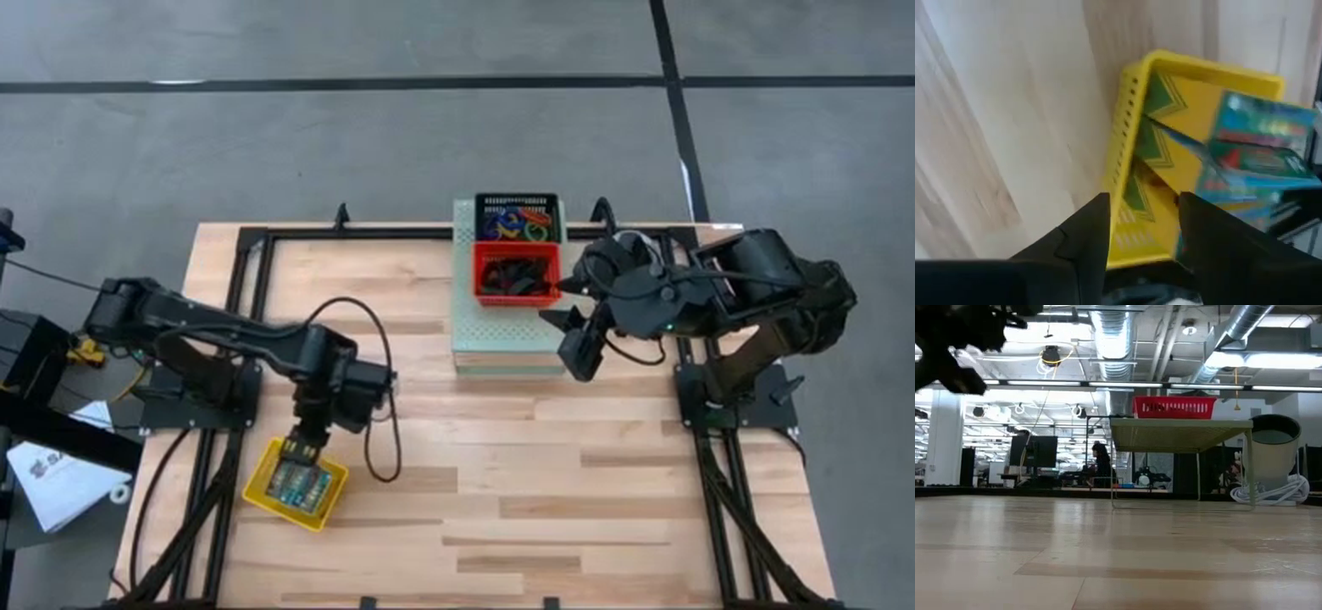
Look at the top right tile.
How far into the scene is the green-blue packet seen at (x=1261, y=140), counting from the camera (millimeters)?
About 140 mm
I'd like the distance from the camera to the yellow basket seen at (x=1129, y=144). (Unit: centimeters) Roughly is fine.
About 16 cm
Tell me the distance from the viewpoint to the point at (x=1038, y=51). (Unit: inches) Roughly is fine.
About 7 in
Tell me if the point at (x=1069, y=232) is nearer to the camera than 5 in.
Yes
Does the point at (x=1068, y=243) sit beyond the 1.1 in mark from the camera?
Yes
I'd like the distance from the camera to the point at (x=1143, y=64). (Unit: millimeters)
About 150 mm
